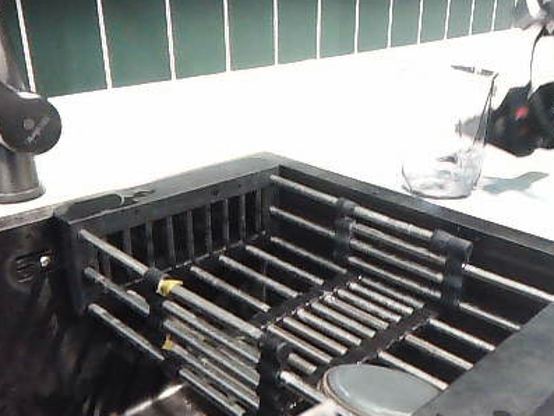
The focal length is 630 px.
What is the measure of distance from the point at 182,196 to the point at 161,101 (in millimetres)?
192

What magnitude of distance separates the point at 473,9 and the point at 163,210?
778mm

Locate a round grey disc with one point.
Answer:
(378, 394)

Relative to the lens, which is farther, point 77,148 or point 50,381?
point 77,148

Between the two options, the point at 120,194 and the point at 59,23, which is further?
the point at 59,23

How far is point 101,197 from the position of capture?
0.52 m

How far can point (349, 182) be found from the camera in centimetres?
55.9

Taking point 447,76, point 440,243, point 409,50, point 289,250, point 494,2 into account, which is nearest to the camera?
point 440,243

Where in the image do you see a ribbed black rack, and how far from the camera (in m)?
(279, 293), 0.524 m

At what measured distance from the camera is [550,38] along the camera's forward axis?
1.683ft

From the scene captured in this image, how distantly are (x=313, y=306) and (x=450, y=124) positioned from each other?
0.605 ft

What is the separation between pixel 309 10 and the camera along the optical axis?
0.82m

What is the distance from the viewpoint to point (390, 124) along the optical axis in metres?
0.77

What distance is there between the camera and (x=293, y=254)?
58.7 cm

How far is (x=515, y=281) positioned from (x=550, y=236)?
0.05m

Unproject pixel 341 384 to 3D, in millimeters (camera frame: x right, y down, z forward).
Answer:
(38, 105, 370)

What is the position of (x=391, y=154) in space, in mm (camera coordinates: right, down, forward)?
(119, -56, 659)

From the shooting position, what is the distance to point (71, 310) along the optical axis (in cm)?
51.2

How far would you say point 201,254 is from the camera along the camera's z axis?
0.57 meters
